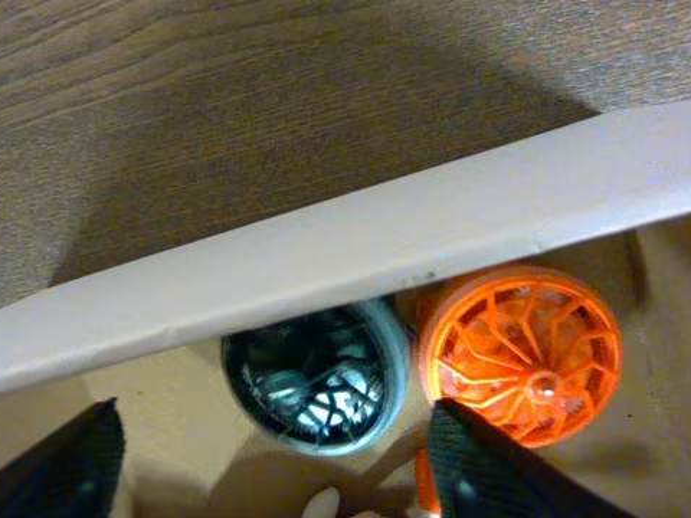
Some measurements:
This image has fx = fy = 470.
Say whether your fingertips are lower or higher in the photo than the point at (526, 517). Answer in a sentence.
The fingertips are higher in the photo.
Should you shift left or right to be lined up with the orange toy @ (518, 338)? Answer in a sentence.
To bring the tool in line with the orange toy @ (518, 338), nudge it right.
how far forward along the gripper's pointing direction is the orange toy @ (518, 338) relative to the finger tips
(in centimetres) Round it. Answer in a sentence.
Along the gripper's pointing direction, the orange toy @ (518, 338) lies ahead of the fingertips by 3 centimetres.
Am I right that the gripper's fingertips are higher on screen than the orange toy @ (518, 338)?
No.
